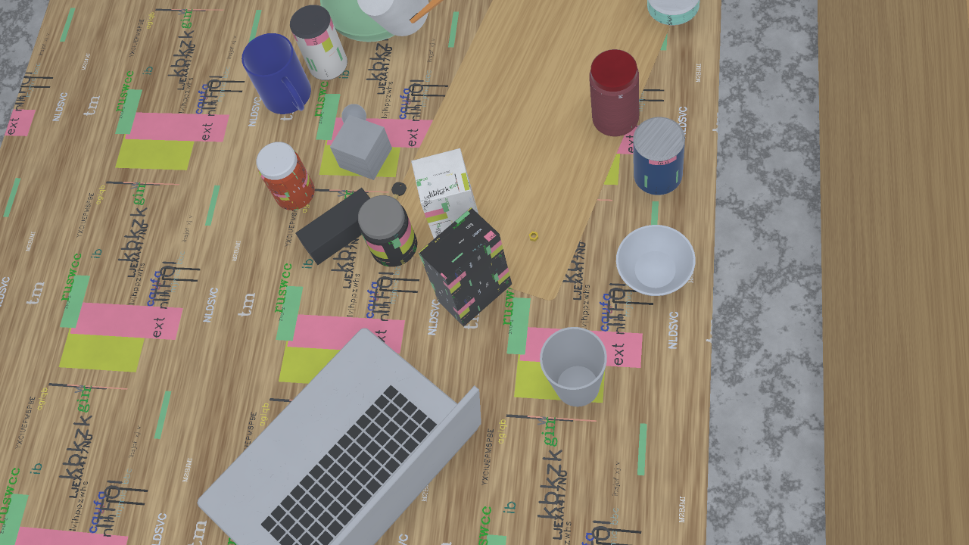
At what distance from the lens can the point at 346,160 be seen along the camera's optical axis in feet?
5.719

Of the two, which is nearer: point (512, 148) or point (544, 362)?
point (544, 362)

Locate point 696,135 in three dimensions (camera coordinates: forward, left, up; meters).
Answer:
(1.725, -0.328, 0.212)

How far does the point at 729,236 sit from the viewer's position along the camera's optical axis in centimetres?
236.1

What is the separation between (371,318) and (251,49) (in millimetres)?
488

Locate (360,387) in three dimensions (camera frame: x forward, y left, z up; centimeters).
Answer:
(160.6, 17.9, -16.5)

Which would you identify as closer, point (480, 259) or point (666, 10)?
point (480, 259)

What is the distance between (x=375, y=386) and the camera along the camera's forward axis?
160.4 centimetres

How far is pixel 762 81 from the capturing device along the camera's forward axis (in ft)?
8.242

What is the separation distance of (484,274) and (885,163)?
25.01 inches

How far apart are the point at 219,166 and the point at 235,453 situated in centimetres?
48.8

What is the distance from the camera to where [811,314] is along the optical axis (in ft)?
7.431

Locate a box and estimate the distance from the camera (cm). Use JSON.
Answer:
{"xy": [466, 266], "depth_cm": 150.5}

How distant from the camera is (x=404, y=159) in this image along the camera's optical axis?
177.4cm

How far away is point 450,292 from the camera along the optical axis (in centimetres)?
152.9

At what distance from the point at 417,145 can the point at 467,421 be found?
52.1cm

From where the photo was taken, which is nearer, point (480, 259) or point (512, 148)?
point (480, 259)

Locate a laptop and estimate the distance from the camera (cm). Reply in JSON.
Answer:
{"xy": [343, 453], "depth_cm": 156.7}

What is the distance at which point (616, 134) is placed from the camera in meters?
1.729
